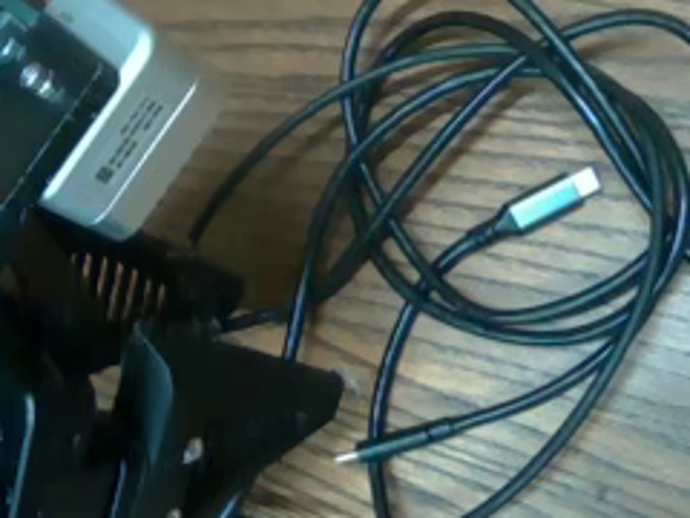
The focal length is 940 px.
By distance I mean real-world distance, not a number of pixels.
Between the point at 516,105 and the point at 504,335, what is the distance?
0.242 feet

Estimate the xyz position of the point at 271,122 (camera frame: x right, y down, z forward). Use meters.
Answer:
(-0.025, -0.048, 0.330)

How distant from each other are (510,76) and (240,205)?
10.5cm

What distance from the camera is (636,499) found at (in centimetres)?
26.4

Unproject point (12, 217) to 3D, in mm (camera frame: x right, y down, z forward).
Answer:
(-63, -8, 186)

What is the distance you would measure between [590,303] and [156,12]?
19.6cm

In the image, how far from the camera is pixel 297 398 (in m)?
0.251

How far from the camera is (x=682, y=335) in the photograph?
0.867 feet

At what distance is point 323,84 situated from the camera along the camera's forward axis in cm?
32.4

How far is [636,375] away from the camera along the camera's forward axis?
0.268 metres

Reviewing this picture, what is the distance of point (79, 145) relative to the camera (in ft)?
0.602

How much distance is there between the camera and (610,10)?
286 mm

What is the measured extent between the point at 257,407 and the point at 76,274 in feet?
0.177

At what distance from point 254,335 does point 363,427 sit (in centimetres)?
5.0

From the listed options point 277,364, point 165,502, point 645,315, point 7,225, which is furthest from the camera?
point 645,315

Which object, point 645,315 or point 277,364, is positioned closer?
point 277,364

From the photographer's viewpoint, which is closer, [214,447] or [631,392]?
[214,447]

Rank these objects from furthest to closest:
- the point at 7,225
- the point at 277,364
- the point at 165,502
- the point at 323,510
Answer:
the point at 323,510, the point at 277,364, the point at 165,502, the point at 7,225

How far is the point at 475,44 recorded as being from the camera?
0.974 ft

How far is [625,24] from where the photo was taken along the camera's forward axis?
0.280m

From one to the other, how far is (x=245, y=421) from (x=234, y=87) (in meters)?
0.144

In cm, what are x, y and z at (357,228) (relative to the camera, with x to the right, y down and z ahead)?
(0.5, -1.0, 30.7)
